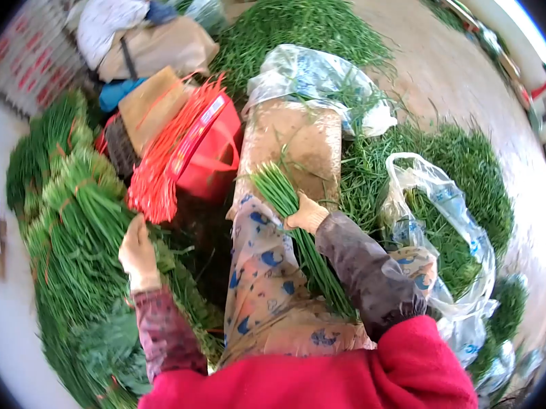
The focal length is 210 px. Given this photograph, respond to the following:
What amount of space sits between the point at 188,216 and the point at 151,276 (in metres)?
0.627

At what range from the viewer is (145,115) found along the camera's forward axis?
26.54 inches

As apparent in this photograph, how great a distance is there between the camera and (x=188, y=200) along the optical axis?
0.928m

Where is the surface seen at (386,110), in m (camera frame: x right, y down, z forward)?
(0.451, -0.375, 0.679)

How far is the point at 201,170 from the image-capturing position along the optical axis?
1.858 ft

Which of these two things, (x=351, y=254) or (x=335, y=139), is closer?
(x=351, y=254)

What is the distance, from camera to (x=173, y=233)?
90.8 centimetres

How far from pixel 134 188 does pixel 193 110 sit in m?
0.271

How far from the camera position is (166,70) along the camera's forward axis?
0.701m

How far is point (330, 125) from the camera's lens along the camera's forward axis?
659mm

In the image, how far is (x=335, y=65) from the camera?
0.754 metres

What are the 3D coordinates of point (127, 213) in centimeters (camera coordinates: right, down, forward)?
(-42.6, 2.7, 50.7)

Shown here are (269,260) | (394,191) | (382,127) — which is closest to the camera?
(269,260)

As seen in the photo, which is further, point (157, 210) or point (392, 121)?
point (392, 121)

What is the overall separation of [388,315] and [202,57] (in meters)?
1.192

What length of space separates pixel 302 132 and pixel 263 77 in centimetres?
25.8

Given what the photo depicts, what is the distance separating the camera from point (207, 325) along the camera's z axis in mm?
554

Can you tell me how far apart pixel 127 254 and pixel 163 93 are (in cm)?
69.4

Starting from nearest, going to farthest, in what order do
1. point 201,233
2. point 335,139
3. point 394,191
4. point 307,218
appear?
1. point 307,218
2. point 394,191
3. point 335,139
4. point 201,233

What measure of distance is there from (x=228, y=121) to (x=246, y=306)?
502 millimetres

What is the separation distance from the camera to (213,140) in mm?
562

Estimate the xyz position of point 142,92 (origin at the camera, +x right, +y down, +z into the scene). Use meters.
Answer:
(-0.566, -0.491, 0.686)

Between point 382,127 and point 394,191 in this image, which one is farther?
point 382,127
